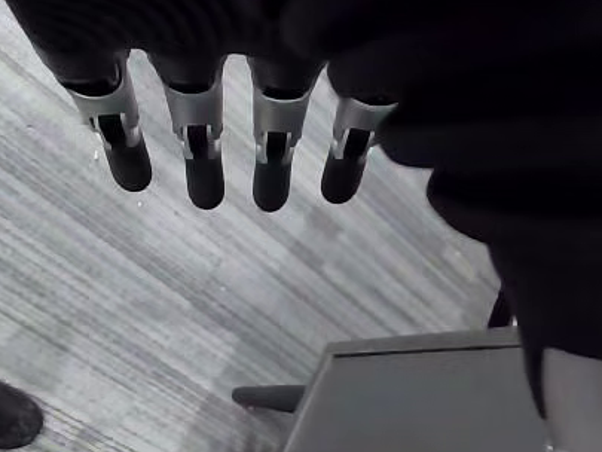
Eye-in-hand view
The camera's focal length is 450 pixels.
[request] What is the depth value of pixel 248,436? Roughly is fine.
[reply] 597 millimetres
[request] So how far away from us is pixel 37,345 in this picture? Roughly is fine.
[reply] 497 millimetres
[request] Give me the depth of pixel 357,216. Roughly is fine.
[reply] 753 millimetres
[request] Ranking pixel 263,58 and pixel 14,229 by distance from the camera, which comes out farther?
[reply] pixel 14,229
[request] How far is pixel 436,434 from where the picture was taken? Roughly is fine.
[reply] 274 millimetres
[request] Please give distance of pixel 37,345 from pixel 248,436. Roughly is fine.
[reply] 294 millimetres
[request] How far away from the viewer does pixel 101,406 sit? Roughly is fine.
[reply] 515 millimetres
